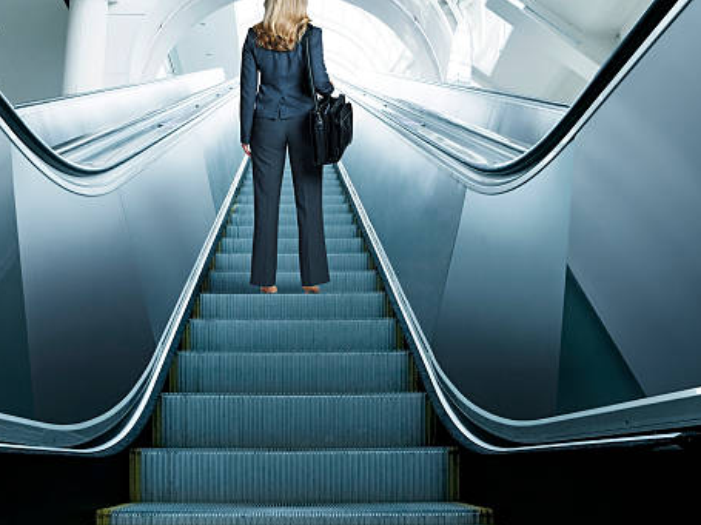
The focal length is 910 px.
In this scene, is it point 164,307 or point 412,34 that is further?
point 412,34

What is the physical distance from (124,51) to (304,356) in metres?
11.5

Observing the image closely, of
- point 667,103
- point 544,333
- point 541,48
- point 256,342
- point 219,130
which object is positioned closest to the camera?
point 667,103

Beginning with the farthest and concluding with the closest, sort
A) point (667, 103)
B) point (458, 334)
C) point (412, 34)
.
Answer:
point (412, 34), point (458, 334), point (667, 103)

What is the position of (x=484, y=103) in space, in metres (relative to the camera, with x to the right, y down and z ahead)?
(0.97, -1.15, 6.58)

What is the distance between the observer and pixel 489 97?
6362 millimetres

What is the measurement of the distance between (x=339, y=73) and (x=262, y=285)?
9.93 metres

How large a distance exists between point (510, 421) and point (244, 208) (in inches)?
194

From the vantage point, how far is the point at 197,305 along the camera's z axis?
5.50m

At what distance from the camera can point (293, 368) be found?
4.57m

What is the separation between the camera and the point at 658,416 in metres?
2.16

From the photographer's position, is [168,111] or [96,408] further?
[168,111]

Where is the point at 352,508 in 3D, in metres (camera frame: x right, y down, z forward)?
(0.01, 0.95, 3.51)

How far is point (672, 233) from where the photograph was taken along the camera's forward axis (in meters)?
2.29

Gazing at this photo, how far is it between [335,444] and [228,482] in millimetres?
566

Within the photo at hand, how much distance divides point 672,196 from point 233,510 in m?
2.02

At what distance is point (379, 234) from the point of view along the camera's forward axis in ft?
20.9

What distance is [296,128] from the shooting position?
5239mm

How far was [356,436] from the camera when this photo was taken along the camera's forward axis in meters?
4.14

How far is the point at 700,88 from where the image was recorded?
213cm

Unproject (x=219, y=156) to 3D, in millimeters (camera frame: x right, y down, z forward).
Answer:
(-1140, -926, 7827)

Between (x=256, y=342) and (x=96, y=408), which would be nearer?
(x=96, y=408)

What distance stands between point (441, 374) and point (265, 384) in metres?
0.90
